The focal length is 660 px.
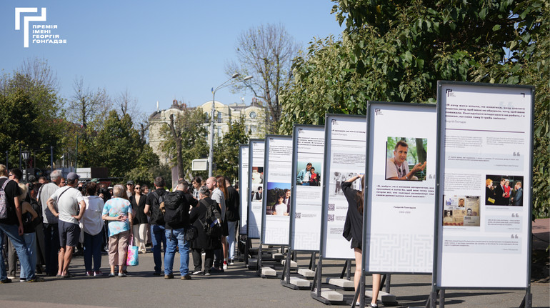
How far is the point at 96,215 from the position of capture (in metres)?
12.8

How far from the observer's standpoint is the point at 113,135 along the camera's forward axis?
2936 inches

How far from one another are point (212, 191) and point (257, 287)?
3750 millimetres

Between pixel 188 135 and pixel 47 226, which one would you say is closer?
pixel 47 226

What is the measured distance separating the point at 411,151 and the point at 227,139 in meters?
51.1

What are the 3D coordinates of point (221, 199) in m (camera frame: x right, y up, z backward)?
(-1.19, -0.99, -14.45)

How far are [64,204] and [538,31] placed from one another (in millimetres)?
8832

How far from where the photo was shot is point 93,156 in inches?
2901

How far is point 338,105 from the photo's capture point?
1392 cm

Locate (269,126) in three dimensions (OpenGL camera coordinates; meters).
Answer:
(-0.36, 1.83, -44.12)

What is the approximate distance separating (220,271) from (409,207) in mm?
7186

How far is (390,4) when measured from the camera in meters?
13.2

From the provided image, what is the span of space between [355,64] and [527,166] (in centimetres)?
622

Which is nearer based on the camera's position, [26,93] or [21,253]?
[21,253]

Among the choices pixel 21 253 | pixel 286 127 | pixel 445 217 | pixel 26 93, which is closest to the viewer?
pixel 445 217

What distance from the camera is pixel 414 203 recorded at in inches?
314

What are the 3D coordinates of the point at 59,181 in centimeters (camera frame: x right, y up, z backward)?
(-423, -55, -1288)

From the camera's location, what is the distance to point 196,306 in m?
9.13

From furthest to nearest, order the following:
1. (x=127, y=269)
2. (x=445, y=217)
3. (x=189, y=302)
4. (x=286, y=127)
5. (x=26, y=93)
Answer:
(x=26, y=93) → (x=286, y=127) → (x=127, y=269) → (x=189, y=302) → (x=445, y=217)

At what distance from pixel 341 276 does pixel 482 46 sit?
5.60 m

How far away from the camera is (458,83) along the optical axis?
268 inches

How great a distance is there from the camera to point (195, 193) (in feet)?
71.5
